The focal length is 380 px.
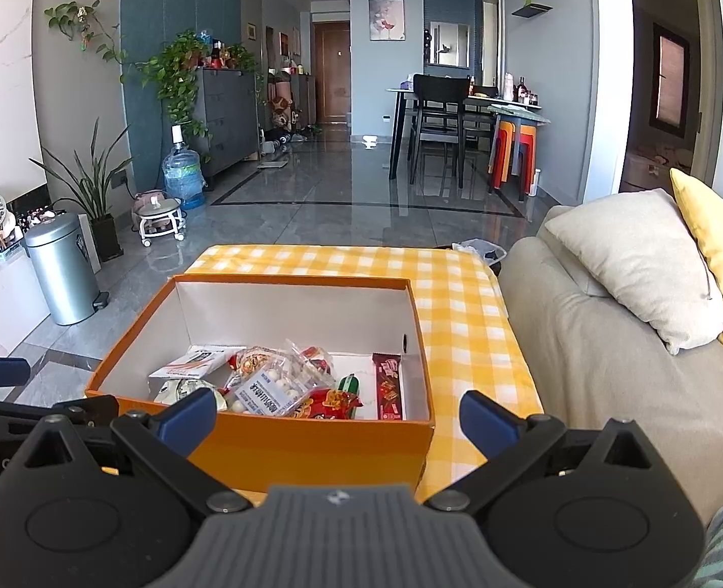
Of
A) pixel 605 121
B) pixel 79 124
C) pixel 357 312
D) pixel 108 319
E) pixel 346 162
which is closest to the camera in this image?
pixel 357 312

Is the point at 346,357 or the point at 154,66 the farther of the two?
the point at 154,66

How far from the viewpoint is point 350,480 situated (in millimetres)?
288

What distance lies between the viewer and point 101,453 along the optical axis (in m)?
0.069

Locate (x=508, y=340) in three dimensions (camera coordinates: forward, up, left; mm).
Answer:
(521, -66, -214)

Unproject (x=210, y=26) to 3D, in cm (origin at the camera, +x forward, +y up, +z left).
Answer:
(261.7, 245.0, 132.7)

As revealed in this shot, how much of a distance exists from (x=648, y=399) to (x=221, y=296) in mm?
603

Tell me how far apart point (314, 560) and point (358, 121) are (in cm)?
495.7

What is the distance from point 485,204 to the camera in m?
2.478

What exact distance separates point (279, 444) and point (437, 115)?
3.191 meters

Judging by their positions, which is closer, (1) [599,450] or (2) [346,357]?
(1) [599,450]

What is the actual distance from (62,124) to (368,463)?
2119mm

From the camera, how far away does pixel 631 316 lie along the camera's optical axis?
1.848 ft

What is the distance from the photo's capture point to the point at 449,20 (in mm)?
3897

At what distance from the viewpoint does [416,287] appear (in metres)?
0.639

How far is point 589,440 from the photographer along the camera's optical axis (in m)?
0.078

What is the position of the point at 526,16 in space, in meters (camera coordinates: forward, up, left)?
(2.366, 2.364, -1.441)

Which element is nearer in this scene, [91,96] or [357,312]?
[357,312]

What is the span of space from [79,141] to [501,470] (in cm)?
226.5

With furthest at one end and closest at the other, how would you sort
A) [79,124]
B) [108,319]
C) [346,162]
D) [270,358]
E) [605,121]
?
1. [346,162]
2. [605,121]
3. [79,124]
4. [108,319]
5. [270,358]

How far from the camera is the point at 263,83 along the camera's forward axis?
3726mm

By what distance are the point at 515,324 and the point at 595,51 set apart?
1.959 m

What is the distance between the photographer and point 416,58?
3957 millimetres
